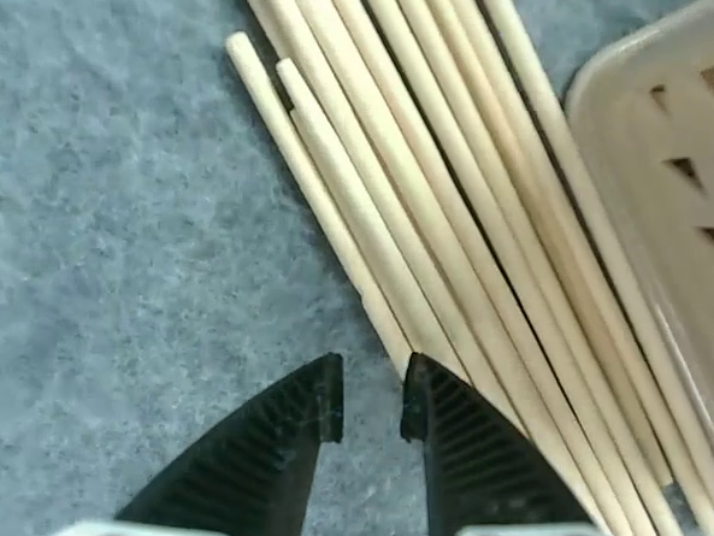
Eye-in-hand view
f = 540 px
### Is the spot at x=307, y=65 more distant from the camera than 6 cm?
yes

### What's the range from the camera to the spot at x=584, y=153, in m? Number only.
0.13

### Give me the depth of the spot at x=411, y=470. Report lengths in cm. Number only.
14

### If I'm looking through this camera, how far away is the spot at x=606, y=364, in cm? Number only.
14

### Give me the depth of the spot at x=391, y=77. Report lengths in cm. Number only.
12

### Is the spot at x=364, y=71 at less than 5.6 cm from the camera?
no

